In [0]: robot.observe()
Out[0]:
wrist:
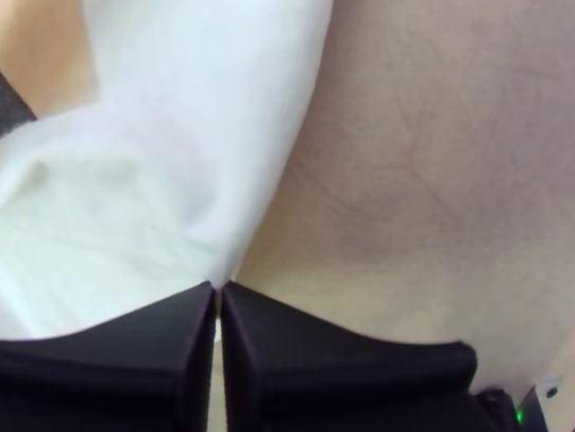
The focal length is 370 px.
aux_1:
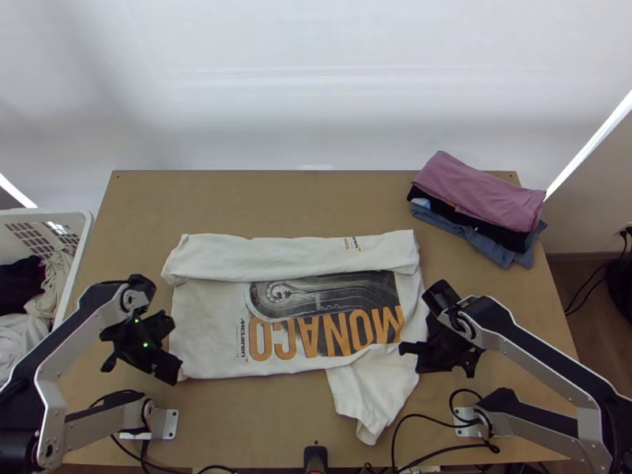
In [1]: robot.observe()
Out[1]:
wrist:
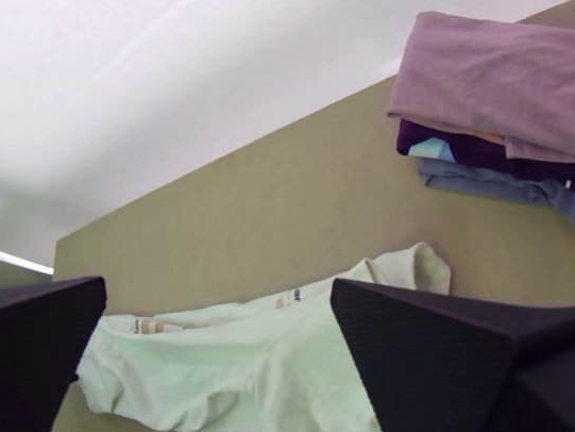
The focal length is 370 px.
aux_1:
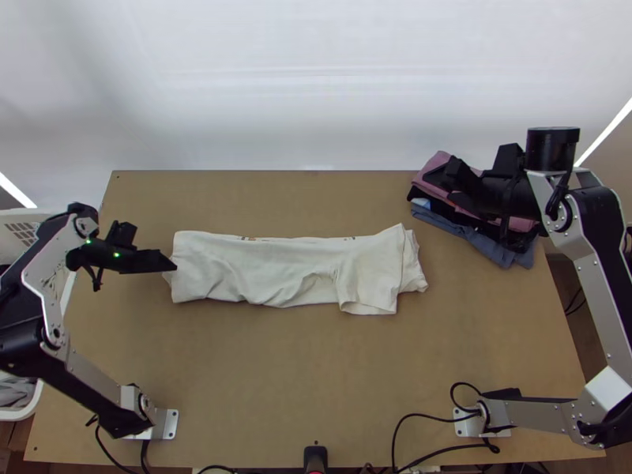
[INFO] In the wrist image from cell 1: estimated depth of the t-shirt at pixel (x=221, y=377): 18 inches
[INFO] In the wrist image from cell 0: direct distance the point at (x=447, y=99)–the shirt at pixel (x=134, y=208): 4 inches
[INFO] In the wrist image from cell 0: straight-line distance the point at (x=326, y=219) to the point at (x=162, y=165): 2 inches
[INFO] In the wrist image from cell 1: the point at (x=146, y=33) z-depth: 16 inches
